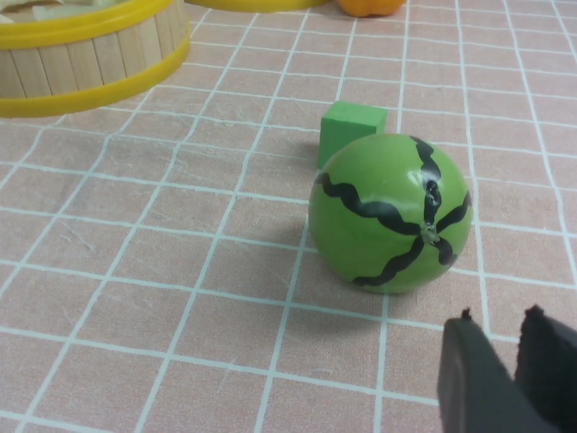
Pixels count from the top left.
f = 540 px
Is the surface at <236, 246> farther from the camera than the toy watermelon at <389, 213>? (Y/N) Y
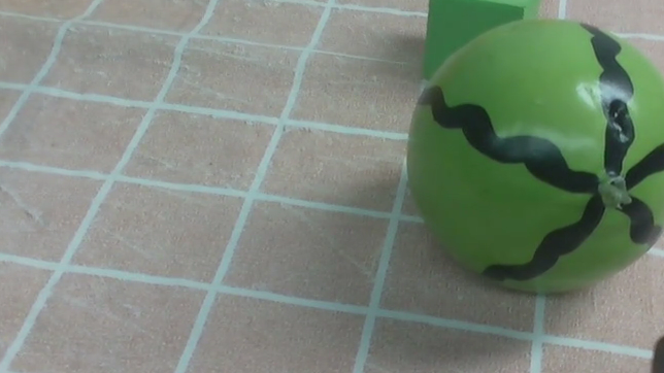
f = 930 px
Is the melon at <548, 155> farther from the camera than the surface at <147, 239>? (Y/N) N
